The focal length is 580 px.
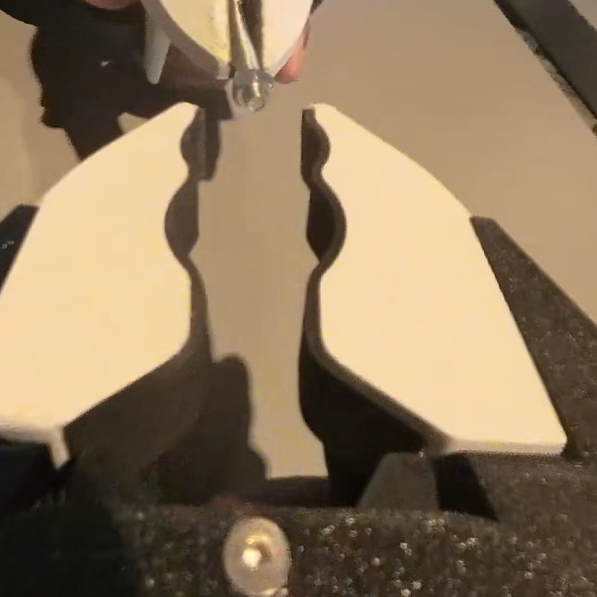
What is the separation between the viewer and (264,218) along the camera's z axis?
0.26m

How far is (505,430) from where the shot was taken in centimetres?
7.0

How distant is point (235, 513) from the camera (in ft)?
0.19

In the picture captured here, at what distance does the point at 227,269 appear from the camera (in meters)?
0.24
